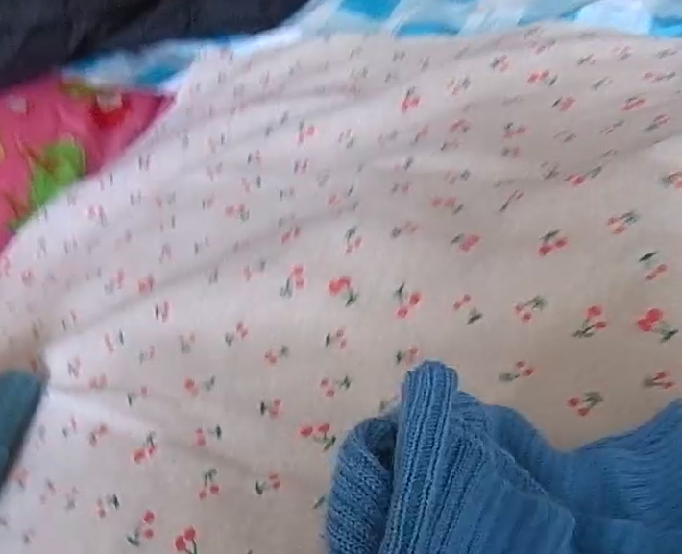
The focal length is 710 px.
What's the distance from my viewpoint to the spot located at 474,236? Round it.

35 cm

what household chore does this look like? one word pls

Laundry

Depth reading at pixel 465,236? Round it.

35 cm

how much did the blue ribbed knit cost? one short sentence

I can't tell its price from a photo.

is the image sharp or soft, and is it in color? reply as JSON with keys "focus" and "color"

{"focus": "soft", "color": true}

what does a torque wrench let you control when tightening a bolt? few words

The tightening torque applied

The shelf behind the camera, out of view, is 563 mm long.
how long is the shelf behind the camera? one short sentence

The shelf is 563 mm long.

